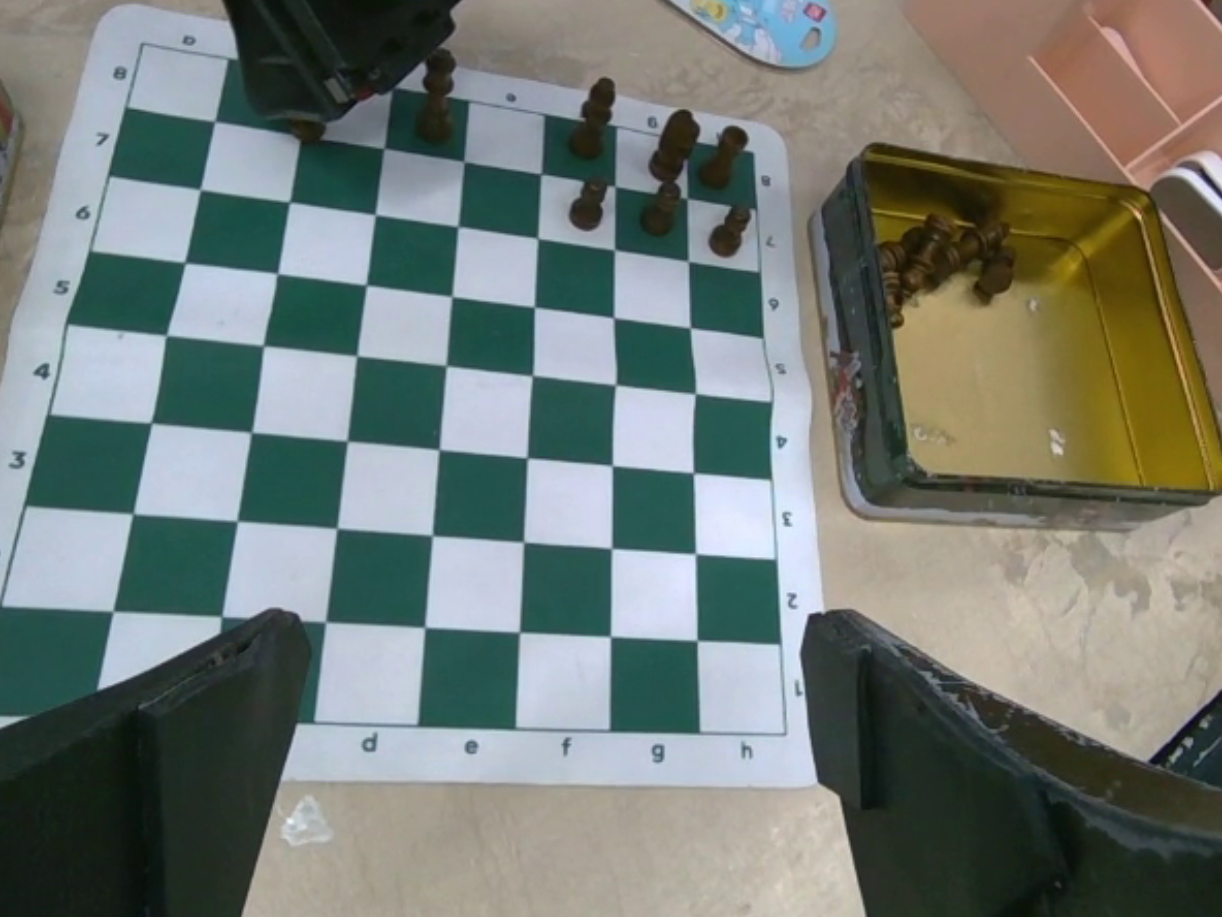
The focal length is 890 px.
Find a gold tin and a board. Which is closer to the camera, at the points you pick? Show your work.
Gold tin: pixel (1020, 405), depth ≈ 45.0 cm
Board: pixel (407, 412), depth ≈ 37.0 cm
Comparison: 37.0 < 45.0
Closer to the camera: board
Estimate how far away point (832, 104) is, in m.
0.494
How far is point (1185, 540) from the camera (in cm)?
45.1
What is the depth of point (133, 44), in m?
0.397
